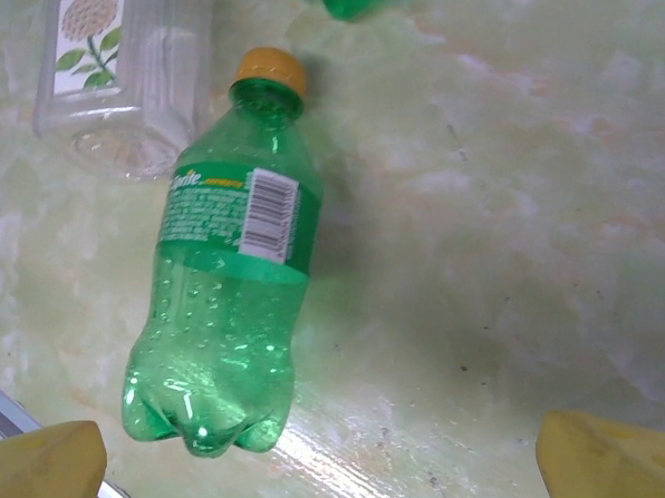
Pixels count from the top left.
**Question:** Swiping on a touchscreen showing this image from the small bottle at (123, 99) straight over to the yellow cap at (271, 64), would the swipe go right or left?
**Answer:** right

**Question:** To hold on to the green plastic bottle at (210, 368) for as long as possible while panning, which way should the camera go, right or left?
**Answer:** left

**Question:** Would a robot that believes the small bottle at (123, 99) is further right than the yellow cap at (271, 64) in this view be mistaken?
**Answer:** yes

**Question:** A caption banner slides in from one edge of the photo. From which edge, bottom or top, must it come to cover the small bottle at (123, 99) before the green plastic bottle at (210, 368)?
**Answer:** top

